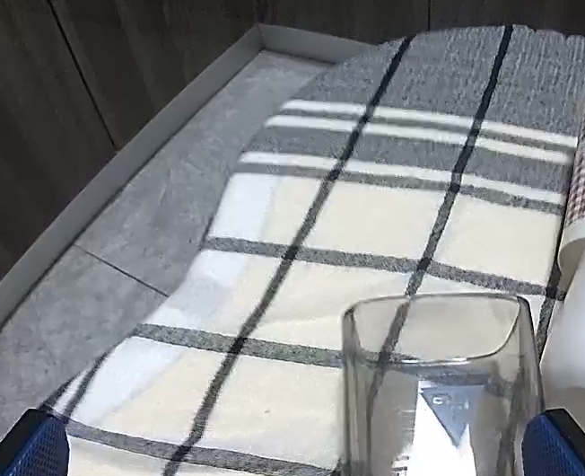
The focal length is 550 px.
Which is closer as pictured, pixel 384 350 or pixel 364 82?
pixel 384 350

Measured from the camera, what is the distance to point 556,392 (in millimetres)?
164

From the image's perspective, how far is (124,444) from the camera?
20.9cm

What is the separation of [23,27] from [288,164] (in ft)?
1.889

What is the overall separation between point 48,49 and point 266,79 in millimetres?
528

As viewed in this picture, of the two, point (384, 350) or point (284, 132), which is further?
point (284, 132)

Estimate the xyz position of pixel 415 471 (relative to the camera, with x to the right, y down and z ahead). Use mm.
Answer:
(34, 64, 140)

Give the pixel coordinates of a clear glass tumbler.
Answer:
[435, 446]

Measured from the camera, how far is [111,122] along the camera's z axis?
0.886 m

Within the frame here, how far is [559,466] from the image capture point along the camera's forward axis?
89 millimetres

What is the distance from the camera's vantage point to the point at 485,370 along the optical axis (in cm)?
15.8

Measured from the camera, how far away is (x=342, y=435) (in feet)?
0.660

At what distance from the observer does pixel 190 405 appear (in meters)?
0.217

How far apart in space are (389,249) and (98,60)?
2.347ft

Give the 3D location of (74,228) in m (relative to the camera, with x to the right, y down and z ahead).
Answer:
(-0.375, -0.018, 0.902)

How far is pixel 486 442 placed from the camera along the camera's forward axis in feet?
0.464

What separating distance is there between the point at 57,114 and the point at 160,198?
259 millimetres

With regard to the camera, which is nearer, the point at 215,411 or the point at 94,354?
the point at 215,411
